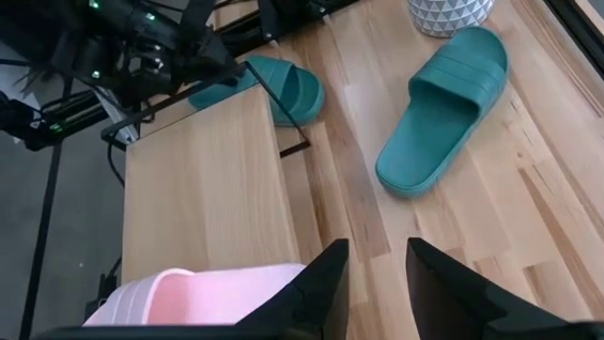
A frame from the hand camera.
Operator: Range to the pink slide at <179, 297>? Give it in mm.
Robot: Estimated at 293 mm.
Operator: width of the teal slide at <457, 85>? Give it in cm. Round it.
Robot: I'd say 10 cm.
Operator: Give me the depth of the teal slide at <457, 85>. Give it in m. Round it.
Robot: About 0.44 m.
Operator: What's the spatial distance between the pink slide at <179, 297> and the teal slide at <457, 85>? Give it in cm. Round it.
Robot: Looks like 39 cm.
